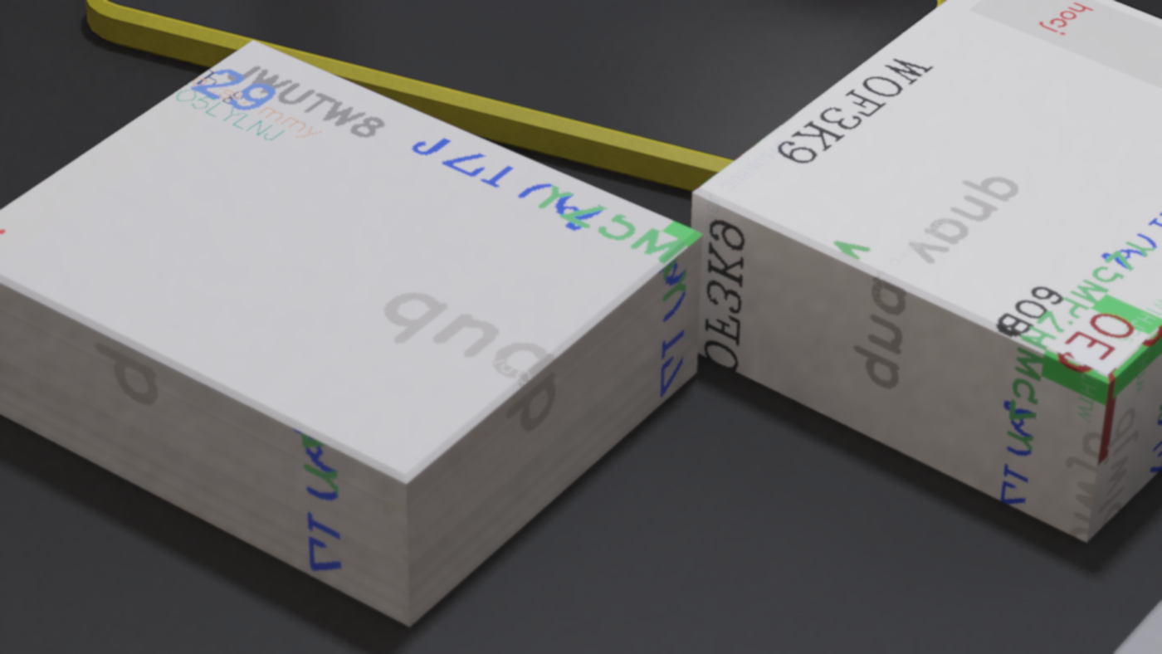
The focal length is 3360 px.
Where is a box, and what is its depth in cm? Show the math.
Location: (338, 324)
Endpoints: (58, 171), (603, 455)
Apparent size = √((603 - 58)² + (455 - 171)²) = 615 px
Physical size ≈ 9.3 cm
Depth = focal length × physical size / apparent size = 3360 × 9.3 / 615 = 50.8 cm
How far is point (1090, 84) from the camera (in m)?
0.524
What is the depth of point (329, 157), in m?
0.511
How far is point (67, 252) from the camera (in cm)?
49.1
